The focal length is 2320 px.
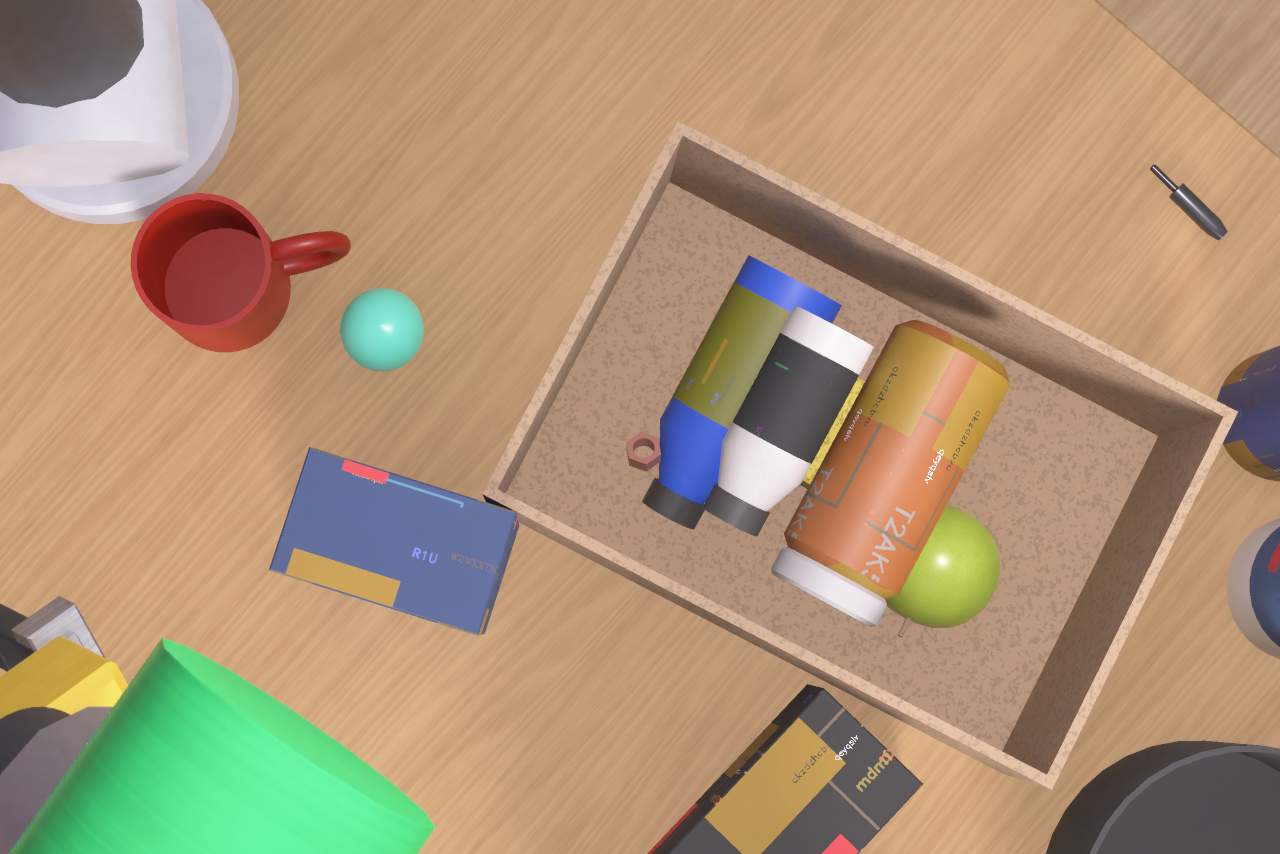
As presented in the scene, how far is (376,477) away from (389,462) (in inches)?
6.25

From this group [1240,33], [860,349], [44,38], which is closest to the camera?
[44,38]

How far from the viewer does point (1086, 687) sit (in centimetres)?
109.4

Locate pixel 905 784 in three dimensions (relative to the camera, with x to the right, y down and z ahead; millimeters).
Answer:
(129, 174, 1127)

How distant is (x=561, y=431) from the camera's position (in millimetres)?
1205

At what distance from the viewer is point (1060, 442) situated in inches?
47.85

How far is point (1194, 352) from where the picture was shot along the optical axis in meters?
1.225

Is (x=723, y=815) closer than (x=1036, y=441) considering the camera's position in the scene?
Yes

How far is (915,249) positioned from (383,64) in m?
0.310

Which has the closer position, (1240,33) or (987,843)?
(987,843)

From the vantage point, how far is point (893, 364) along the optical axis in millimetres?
1104

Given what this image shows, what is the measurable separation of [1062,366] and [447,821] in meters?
0.390

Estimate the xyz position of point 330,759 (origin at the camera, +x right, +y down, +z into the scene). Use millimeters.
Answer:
(-100, 108, 753)

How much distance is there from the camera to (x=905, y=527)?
109.4 cm

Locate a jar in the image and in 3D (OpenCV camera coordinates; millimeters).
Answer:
[891, 470], at (118, 20, 1090)

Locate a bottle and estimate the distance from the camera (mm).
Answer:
(723,385), 1132 mm

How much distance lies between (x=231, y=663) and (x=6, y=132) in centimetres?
29.8

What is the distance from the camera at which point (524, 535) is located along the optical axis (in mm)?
1202

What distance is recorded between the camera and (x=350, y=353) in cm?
117.7
